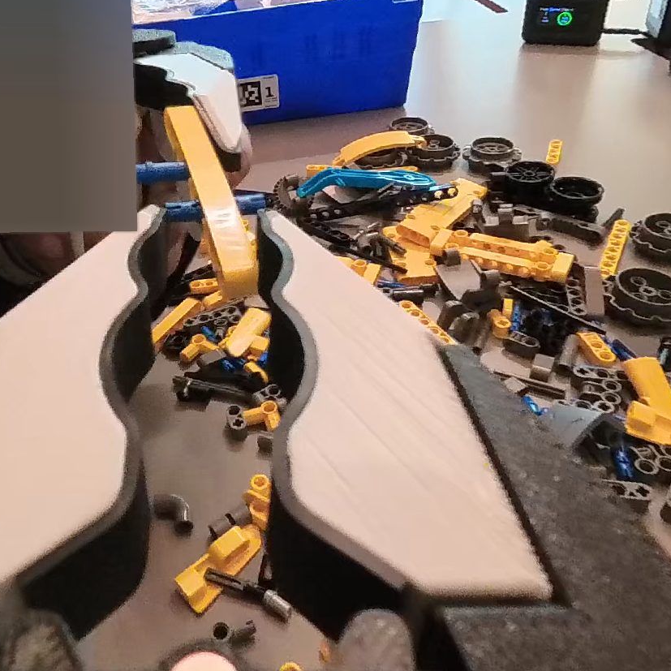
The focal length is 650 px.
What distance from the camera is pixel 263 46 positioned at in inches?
20.59

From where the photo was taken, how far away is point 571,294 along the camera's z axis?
1.214ft

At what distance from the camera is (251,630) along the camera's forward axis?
22.6 cm

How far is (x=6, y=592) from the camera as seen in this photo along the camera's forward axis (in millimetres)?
61

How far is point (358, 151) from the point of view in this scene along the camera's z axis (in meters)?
0.483

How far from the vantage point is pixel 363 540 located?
0.072 metres

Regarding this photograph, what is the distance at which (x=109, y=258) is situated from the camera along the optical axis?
109 mm

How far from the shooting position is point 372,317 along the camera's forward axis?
0.341 feet
